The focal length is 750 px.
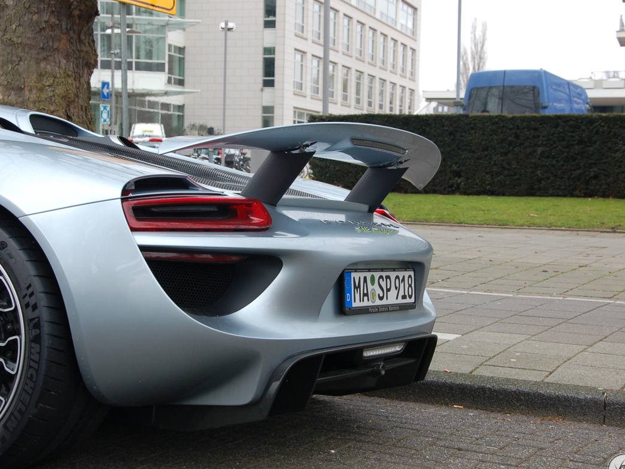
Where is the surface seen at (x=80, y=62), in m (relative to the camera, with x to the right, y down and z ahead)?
(-1.91, -1.41, 6.19)

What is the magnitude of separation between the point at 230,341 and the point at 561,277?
5.88 meters

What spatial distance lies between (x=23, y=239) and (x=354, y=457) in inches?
55.5

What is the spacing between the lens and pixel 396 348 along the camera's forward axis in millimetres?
2823

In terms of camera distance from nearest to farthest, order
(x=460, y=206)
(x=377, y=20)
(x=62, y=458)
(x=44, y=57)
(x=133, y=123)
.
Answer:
(x=62, y=458), (x=44, y=57), (x=460, y=206), (x=133, y=123), (x=377, y=20)

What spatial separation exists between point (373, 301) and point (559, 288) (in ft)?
14.8

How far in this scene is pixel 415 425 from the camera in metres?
3.28

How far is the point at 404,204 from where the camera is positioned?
1655 cm

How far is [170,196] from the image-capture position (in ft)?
7.69

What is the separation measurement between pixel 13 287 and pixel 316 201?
112 cm

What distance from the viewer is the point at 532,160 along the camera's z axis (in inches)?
749

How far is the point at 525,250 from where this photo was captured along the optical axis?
982cm

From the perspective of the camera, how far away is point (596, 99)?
48.0m

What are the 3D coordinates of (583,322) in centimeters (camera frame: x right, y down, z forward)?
(185, 60, 514)

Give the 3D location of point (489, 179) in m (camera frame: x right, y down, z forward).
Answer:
(4.57, -1.41, 19.49)

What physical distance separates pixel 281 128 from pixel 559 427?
1.87 metres

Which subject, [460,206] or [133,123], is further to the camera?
[133,123]

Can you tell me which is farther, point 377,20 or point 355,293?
point 377,20

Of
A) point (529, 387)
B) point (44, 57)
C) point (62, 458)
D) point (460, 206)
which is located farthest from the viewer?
point (460, 206)

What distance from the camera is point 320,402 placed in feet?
11.9

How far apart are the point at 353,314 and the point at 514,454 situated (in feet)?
2.92

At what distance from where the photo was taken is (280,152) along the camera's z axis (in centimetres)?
265

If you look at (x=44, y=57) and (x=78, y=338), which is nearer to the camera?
(x=78, y=338)
